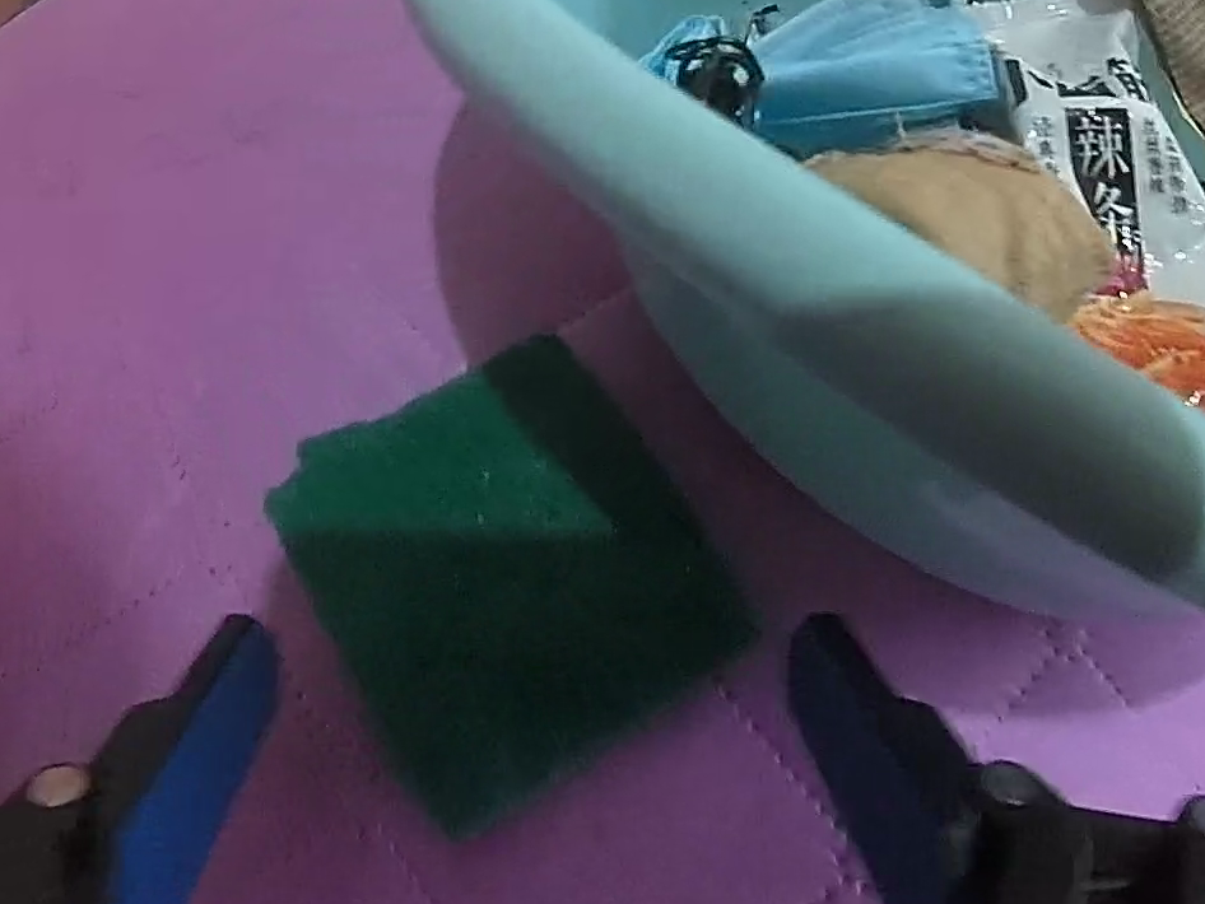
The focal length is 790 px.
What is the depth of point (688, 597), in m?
0.124
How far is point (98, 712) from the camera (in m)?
0.123
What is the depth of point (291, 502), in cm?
13.8
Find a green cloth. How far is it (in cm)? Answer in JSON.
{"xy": [519, 590], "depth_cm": 12.5}
